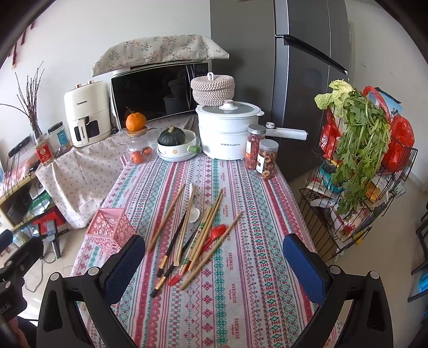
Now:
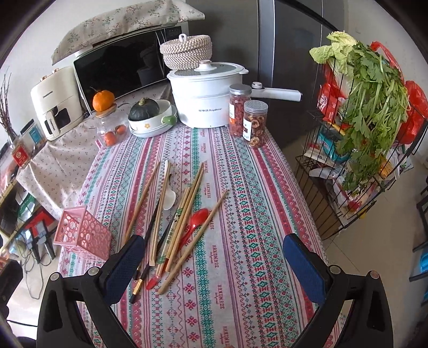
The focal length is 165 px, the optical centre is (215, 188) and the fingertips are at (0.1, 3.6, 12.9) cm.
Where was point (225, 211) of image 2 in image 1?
[239, 228]
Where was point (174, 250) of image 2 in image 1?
[196, 255]
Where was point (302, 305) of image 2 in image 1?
[302, 303]
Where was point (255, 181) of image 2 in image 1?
[264, 206]
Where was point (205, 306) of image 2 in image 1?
[220, 301]
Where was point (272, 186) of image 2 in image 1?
[278, 210]
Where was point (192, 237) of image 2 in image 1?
[212, 246]
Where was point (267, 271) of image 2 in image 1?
[272, 274]
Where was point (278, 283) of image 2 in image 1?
[281, 284]
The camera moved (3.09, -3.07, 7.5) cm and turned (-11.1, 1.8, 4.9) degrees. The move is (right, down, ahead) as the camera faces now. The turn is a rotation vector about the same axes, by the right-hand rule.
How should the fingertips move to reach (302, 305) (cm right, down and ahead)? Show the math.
Match in image 1: (302, 303)
Lens distortion: significant, but it mostly cancels in the depth
Corrected for the turn = (302, 303) rotated by (11.1, -1.8, -4.9) degrees = (294, 253)
Shift in y = 253 − 305 = -52 px
Pixels from centre = 253 − 188 = 65 px
Depth = (focal length × move down − pixels from centre × move ahead) ÷ shift = (165 × (-3.07) − 65 × 7.5) ÷ (-52) = (-506.55 − 487.5) ÷ (-52) = -994.05 ÷ (-52) = 19.1 cm
Right of the camera ≈ 14.4 cm
Down from the camera ≈ 19.1 cm
From the fingertips = (right, down, depth) − fingertips = (14.4, 19.1, 19.1) − (0.1, 3.6, 12.9) = (14.3, 15.5, 6.2) cm
Is that point where the fingertips would close? no
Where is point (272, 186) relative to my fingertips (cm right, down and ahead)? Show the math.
Match in image 1: (278, 210)
Lens distortion: too large to triangulate
Depth by eye ≈ 33.8 cm
Right of the camera ≈ 12.3 cm
Down from the camera ≈ -0.4 cm
From the fingertips = (right, down, depth) − fingertips = (12.3, -0.4, 33.8) − (0.1, 3.6, 12.9) = (12.2, -4.0, 20.9) cm
Is that point where the fingertips would close? no
